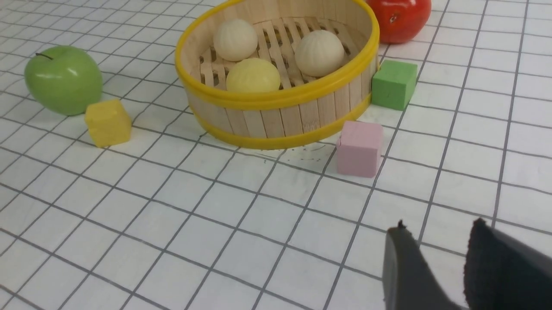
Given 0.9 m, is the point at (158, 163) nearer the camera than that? Yep.
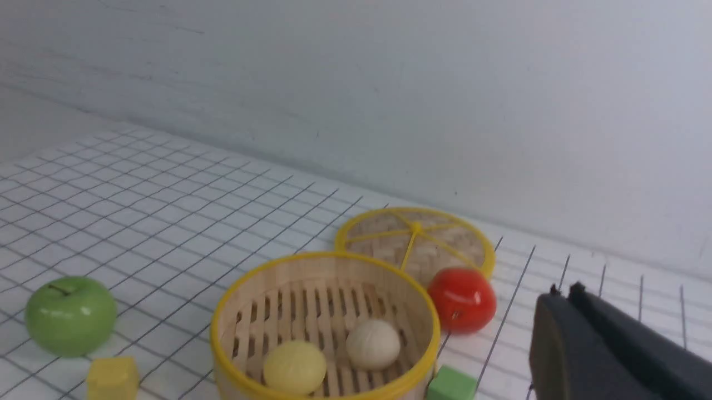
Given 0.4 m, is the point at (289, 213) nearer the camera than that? Nope.
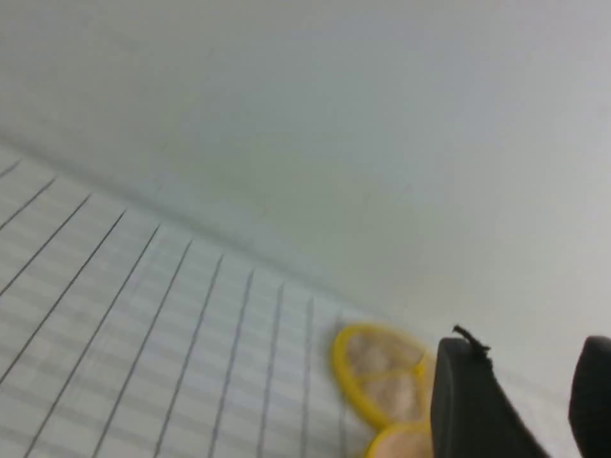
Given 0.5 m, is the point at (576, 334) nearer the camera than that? Nope.
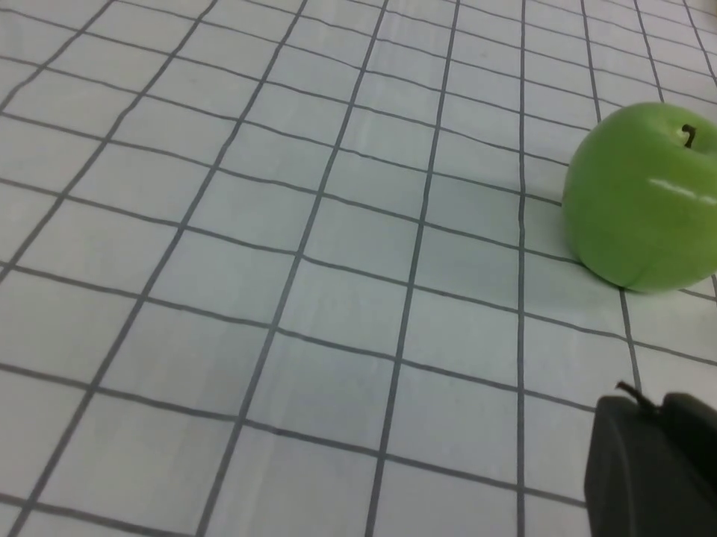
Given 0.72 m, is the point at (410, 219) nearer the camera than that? Yep.
